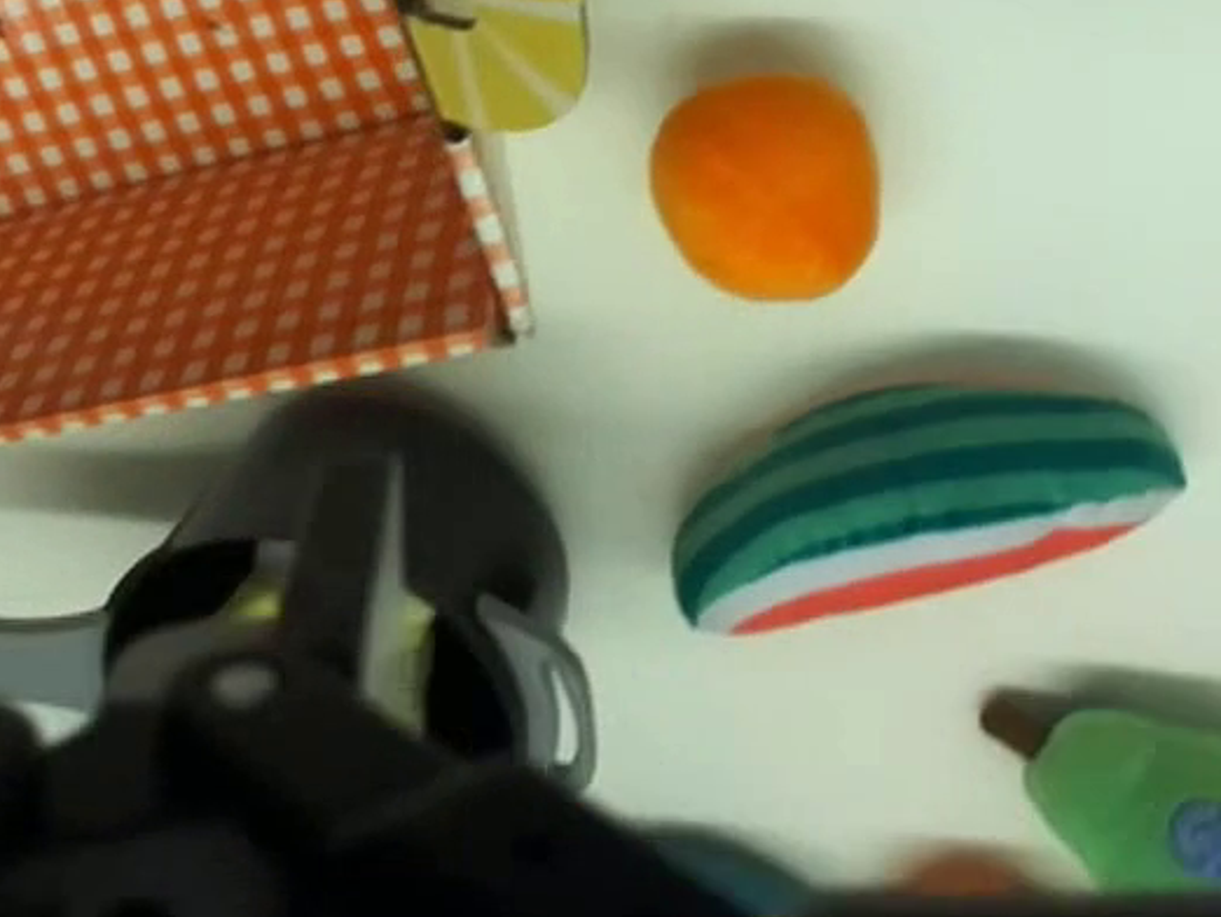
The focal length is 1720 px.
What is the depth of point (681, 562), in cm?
48.0
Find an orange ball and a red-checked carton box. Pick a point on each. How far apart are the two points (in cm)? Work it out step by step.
Orange ball: pixel (766, 185), depth ≈ 39.1 cm
Red-checked carton box: pixel (160, 309), depth ≈ 40.1 cm
Offset across the image ≈ 14.3 cm
Depth offset = 40.1 − 39.1 = 1.0 cm
Total distance = √(offset across the image² + depth offset²) = √(14.3² + 1.0²) = 14.3 cm
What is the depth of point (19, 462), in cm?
53.3
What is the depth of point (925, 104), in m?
0.42
